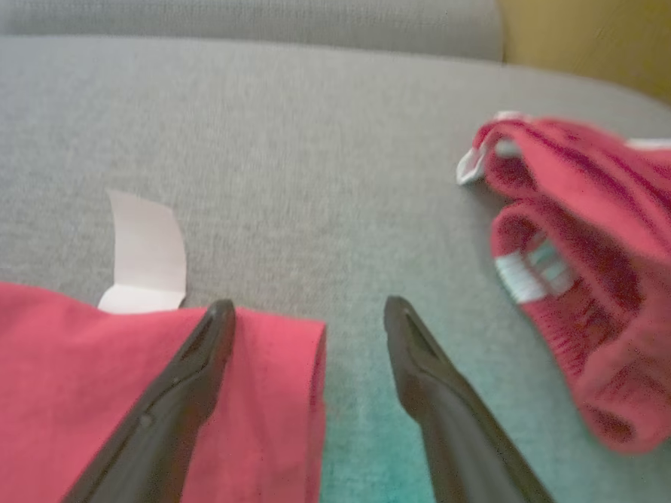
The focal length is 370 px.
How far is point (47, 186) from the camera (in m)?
0.15
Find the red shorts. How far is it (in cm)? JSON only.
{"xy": [650, 279], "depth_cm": 8.7}
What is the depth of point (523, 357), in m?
0.13
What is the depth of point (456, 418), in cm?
7.1
